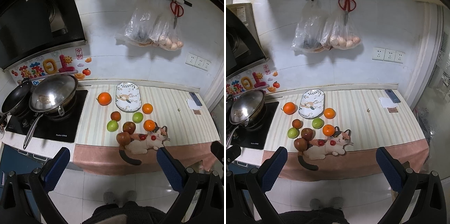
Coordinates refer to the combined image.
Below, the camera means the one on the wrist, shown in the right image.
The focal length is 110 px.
**How far is the cat-shaped mat at (330,146) from the point at (358,168)?
(a) 17.5 cm
(b) 37.8 cm
(c) 8.1 cm**
a

**Does the empty oval patterned plate at (312,103) sit beyond the 200 cm mark from the camera?
(a) No
(b) Yes**
a

**Not the pixel distance, the real one: how far is the point at (269,143) from the empty oval patterned plate at (312,103)?
(a) 37.8 cm
(b) 58.9 cm**
a

**Where along the depth axis is the phone at (392,98), counting from the camera?
(a) 153.1 cm
(b) 106.4 cm
(c) 73.9 cm**
c

